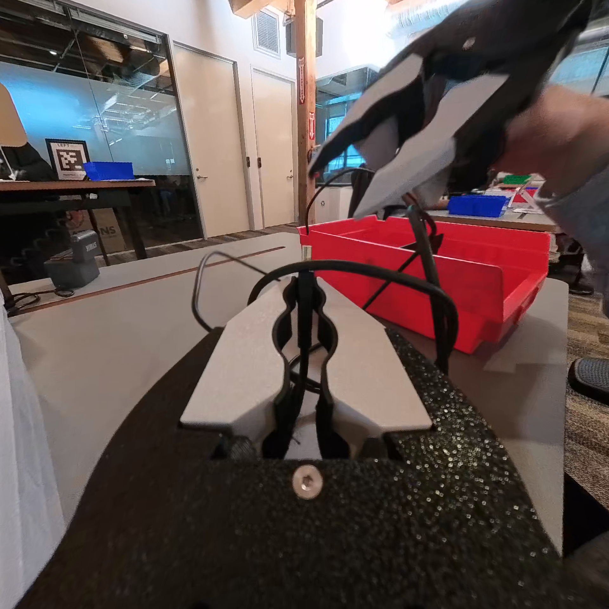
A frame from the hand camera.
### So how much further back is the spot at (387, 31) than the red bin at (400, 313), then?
354 centimeters.

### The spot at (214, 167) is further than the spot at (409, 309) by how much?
365 centimeters.

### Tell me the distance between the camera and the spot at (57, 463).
18 centimeters.

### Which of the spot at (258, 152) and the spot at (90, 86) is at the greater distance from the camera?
The spot at (258, 152).

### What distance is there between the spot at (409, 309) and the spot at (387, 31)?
557 centimeters.

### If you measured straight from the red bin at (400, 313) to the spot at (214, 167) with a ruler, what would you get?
448 centimeters.

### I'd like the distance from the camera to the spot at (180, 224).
384 centimeters.

